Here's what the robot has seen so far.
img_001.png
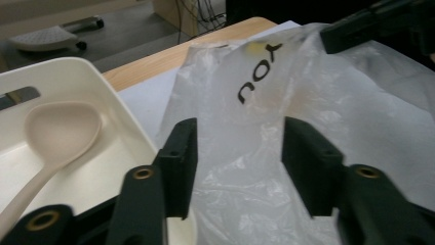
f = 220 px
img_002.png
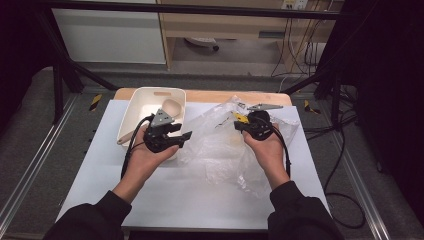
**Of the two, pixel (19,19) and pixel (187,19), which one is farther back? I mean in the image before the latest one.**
pixel (187,19)

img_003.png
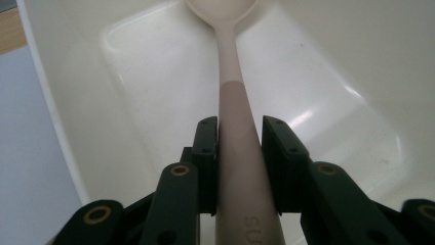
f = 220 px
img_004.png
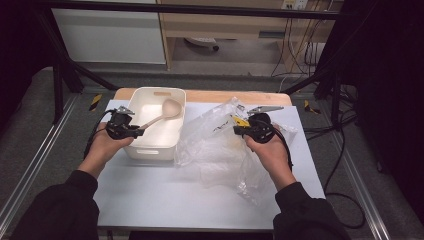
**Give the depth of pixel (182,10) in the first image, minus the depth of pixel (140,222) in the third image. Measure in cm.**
147.9 cm

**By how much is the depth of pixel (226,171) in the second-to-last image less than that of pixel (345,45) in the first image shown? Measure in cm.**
11.4 cm

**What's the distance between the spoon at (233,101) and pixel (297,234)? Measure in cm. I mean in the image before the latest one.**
9.9 cm

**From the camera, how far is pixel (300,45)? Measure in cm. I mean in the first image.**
21.9 cm

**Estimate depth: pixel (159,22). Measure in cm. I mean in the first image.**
181.0 cm

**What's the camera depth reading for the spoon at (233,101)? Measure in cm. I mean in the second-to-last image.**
12.1 cm

